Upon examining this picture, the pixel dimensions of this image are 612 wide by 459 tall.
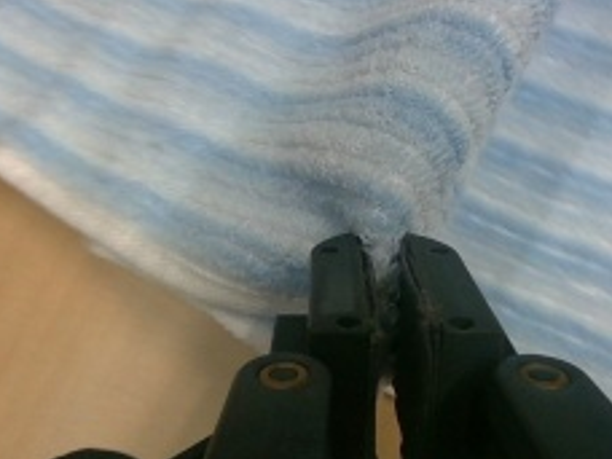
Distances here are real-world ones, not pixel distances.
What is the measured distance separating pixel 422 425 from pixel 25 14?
0.187m

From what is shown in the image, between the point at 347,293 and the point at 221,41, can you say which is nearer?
the point at 347,293

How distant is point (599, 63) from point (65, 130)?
156mm

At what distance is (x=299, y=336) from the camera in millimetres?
89

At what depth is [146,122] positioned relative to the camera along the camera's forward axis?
0.177 m

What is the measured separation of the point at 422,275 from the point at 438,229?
0.057 metres

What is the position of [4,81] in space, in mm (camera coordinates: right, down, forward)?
(-96, -47, 191)

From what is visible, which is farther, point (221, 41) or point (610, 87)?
point (221, 41)

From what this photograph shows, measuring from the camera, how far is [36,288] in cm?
16.8

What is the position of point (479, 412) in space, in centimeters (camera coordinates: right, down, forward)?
(2.4, 2.5, 7.9)

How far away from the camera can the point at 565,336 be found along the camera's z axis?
5.51 inches

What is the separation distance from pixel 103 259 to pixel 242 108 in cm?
5.9

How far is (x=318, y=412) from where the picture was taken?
66mm

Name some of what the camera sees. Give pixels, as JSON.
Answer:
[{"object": "cloth", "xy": [401, 116]}]

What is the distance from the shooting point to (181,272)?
15.9 cm

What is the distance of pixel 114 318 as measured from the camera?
161mm

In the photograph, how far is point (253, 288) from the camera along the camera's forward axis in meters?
0.149
